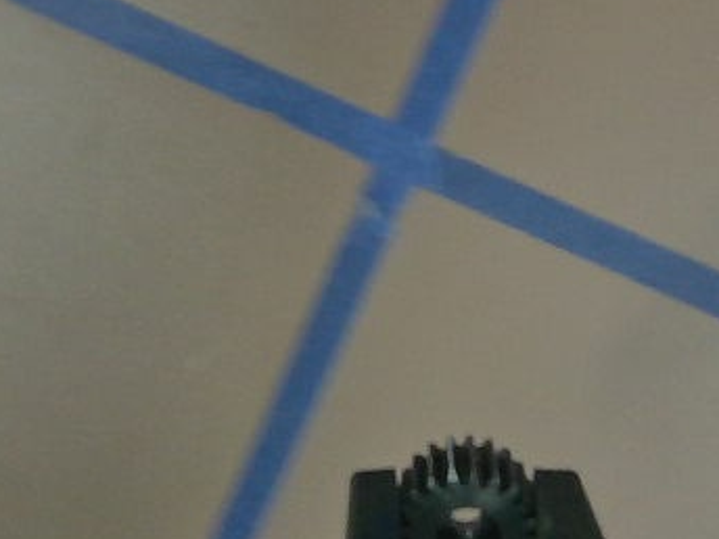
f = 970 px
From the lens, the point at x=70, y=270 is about 227 mm away.
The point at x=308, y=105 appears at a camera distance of 209 mm.
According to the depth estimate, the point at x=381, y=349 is 228 mm from the camera.
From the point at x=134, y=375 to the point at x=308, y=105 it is 78 mm.
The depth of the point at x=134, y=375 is 235 mm.
